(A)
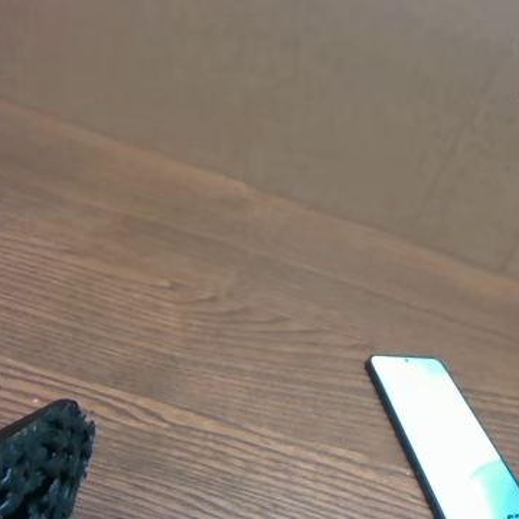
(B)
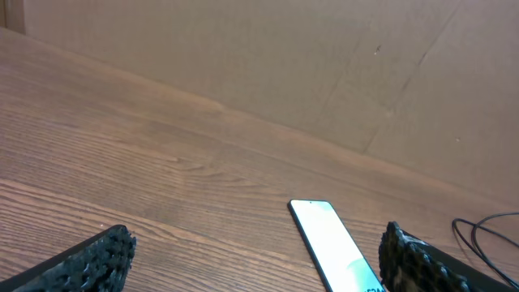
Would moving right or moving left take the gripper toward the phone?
right
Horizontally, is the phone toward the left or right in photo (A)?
right
